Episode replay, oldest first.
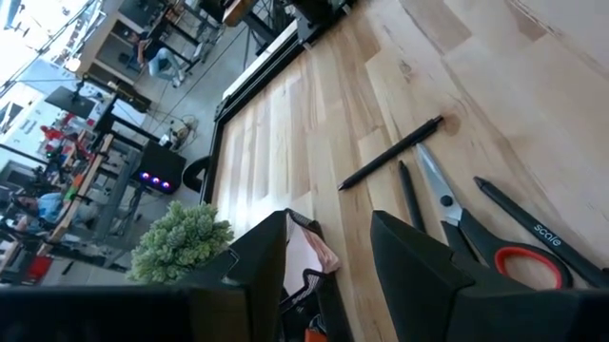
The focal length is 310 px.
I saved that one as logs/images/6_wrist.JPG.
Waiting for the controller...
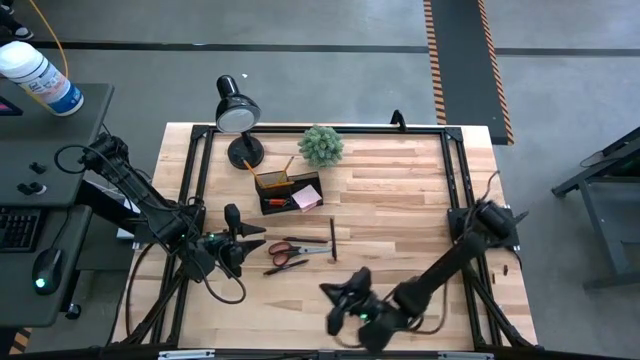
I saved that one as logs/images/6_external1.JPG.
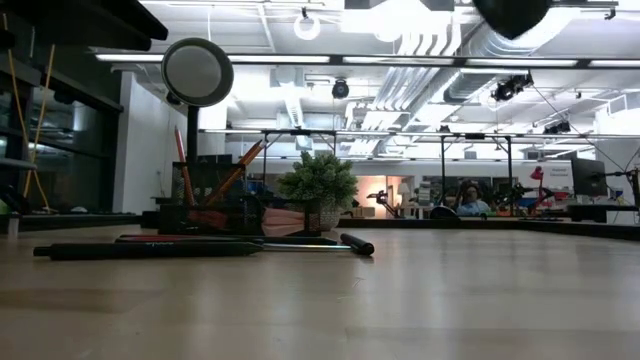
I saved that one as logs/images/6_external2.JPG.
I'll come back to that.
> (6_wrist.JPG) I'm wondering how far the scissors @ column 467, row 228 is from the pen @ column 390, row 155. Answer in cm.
12.7 centimetres
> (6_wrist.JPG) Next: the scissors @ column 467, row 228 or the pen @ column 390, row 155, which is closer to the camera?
The scissors
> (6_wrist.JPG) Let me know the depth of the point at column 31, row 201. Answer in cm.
341.4 centimetres
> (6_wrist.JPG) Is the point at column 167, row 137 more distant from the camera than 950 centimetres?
Nope
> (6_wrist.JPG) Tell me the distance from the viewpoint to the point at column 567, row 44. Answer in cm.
27.3 centimetres
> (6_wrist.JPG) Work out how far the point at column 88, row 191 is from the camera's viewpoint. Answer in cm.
336.0 centimetres
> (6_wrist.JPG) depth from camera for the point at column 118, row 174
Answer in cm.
363.6 centimetres
